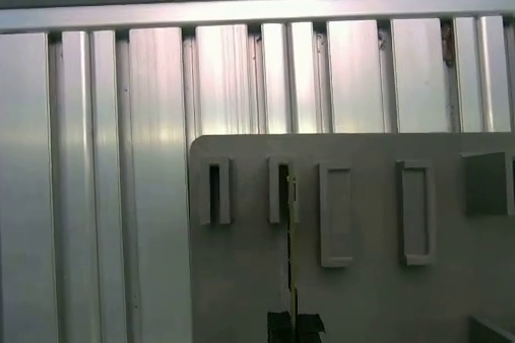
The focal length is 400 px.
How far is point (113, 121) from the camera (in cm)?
23.9
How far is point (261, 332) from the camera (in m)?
0.23
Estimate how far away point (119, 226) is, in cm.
23.6
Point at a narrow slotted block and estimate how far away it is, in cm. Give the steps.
Location: (416, 219)
Endpoints: (415, 160), (418, 265)
Apparent size = √((418 - 415)² + (265 - 160)²) = 105 px
Physical size ≈ 5.8 cm
Depth = focal length · physical size / apparent size = 400 · 5.8 / 105 = 22.1 cm
